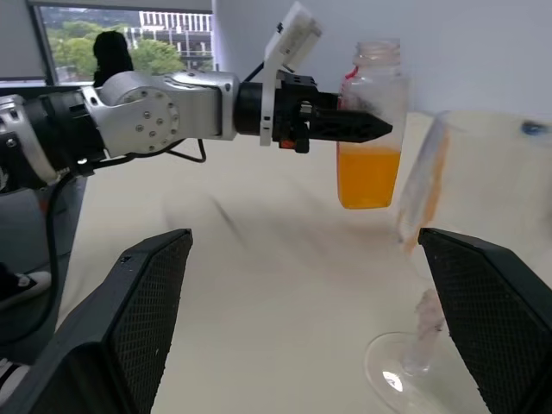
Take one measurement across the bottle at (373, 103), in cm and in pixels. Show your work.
Actual size ≈ 16.5 cm
Edge pixels: (367, 208), (377, 40)
Apparent size = √((377 - 367)² + (208 - 40)²) = 168 px
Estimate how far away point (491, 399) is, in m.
0.070
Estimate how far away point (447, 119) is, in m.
0.149
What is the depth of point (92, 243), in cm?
34.4
